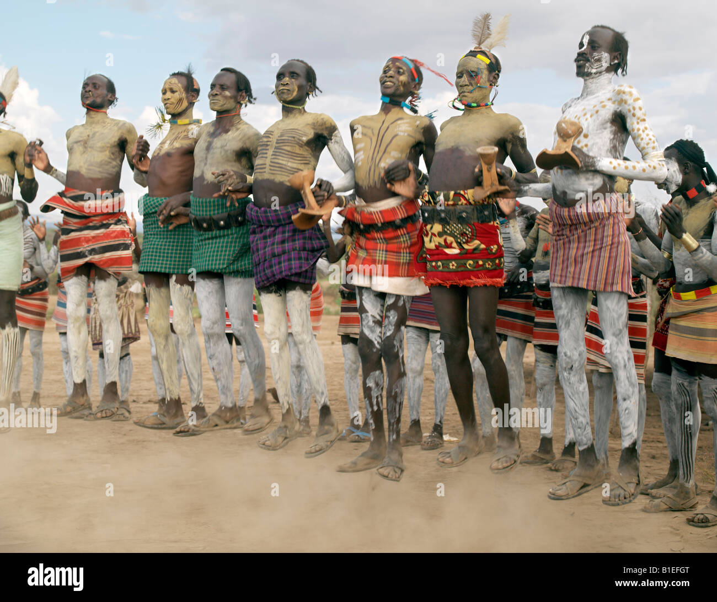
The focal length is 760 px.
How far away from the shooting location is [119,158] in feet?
21.5

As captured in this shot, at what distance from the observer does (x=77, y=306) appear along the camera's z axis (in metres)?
6.47

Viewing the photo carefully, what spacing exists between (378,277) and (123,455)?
7.01 feet

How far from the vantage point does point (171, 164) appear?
20.4 feet

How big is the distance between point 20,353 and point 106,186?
1.71 meters

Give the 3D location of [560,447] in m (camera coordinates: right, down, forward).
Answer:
(1.64, 1.19, 6.21)

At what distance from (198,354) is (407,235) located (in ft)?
7.25

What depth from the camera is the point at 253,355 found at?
5945mm

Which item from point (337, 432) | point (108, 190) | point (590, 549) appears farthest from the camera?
point (108, 190)

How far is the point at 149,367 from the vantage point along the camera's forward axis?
40.3ft

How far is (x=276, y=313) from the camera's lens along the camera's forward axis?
18.5 feet

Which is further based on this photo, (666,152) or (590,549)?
(666,152)

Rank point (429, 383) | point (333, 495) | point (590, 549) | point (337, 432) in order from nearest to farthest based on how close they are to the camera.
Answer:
1. point (590, 549)
2. point (333, 495)
3. point (337, 432)
4. point (429, 383)

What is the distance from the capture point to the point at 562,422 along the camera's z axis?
7.54 meters

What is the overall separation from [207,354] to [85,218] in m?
1.61

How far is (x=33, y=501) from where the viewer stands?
4.29m

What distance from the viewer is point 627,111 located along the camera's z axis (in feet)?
14.5

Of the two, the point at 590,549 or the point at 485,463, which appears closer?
the point at 590,549

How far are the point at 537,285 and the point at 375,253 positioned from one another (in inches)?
51.2

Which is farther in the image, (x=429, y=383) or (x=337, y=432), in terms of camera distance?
(x=429, y=383)

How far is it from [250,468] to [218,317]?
1.50 meters

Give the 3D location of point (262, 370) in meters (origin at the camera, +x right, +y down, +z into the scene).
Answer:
(-0.76, 0.55, 6.05)

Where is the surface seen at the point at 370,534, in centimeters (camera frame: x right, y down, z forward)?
(6, 116, 380)
